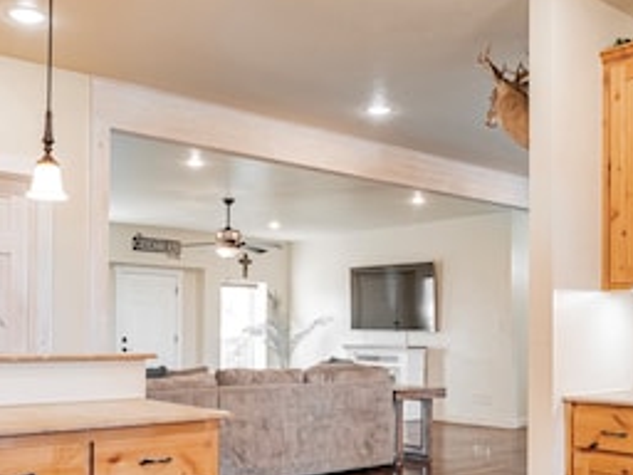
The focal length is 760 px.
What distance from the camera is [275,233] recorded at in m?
11.3

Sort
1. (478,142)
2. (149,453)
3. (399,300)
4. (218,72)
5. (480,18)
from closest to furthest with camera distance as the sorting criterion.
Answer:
(149,453) < (480,18) < (218,72) < (478,142) < (399,300)

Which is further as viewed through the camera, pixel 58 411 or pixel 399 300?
pixel 399 300

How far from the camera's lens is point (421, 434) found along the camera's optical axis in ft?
23.8

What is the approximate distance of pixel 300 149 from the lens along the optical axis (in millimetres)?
6007

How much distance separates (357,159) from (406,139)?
448 millimetres

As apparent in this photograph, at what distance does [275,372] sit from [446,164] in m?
2.55

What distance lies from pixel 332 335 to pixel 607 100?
8145mm

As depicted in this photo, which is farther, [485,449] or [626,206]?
[485,449]

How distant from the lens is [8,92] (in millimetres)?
4646

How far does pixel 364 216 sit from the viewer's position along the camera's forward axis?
967cm

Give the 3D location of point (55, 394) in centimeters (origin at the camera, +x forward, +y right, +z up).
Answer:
(279, -98, -60)

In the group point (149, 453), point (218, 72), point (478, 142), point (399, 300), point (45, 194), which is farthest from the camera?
point (399, 300)

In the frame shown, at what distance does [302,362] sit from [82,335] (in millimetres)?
7293

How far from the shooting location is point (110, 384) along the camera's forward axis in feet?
9.62

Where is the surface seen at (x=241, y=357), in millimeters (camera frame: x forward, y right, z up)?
(11629, -1174, -1895)

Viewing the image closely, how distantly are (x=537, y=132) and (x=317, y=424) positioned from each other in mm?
3345

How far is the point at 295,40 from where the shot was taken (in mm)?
4283

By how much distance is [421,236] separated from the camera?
1032cm

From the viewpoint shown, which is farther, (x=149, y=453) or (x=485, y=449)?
(x=485, y=449)

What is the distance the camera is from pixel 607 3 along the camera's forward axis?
3.79 metres

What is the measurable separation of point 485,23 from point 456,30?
17 cm

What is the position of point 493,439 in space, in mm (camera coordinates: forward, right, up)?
(8161, 1955, -2242)
